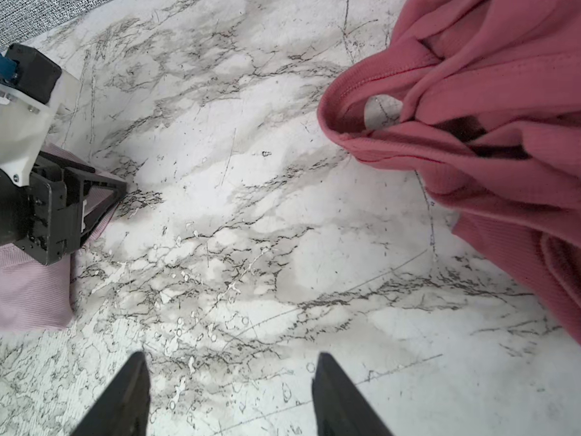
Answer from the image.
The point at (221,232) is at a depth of 272 millimetres.
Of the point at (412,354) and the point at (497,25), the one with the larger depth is the point at (412,354).
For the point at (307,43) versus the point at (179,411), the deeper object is the point at (307,43).
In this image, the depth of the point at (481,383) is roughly 197 millimetres.
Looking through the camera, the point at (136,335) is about 272 millimetres away.
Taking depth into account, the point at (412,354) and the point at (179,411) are 166 millimetres apart.
